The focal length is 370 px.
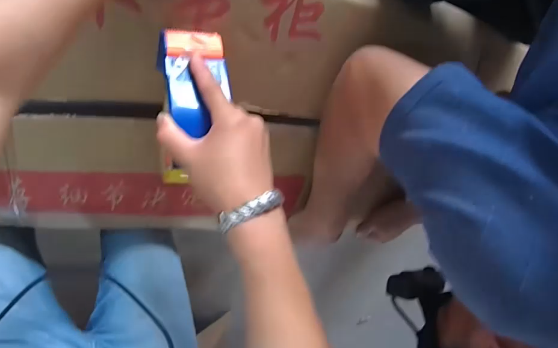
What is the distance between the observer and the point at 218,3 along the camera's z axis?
0.358 m

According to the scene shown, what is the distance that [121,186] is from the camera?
0.435 meters

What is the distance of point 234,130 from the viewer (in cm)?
30.0

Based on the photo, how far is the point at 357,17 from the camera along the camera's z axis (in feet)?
1.382

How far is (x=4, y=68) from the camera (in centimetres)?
17.2

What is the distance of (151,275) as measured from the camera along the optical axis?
0.510 metres

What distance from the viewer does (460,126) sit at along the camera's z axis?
25.5 centimetres

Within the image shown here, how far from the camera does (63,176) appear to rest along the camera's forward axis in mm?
400

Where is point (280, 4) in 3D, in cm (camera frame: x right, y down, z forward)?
(0.7, -18.4, 37.7)

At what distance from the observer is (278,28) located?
1.293 ft

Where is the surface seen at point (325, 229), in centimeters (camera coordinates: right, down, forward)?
(7.1, 8.2, 55.1)

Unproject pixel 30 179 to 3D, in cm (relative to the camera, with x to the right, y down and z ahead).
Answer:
(-30.3, 0.7, 38.2)
